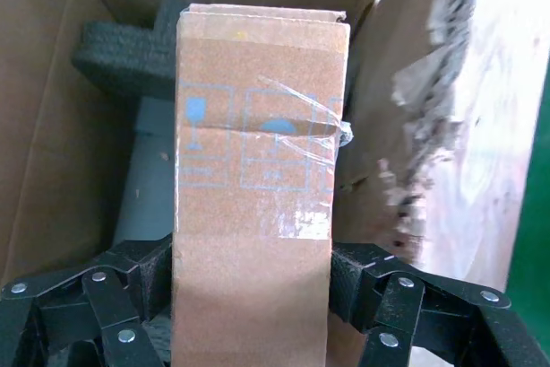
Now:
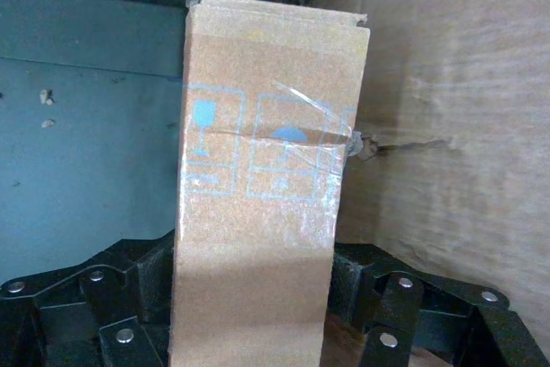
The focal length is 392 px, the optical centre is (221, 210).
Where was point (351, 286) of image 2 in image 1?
on the gripper
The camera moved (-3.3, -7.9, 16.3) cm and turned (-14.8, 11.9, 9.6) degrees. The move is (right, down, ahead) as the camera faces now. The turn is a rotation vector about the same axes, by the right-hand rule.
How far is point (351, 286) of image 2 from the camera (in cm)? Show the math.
Match in image 1: it moves with the camera, so can't triangulate
Depth by eye ~ 12.6 cm
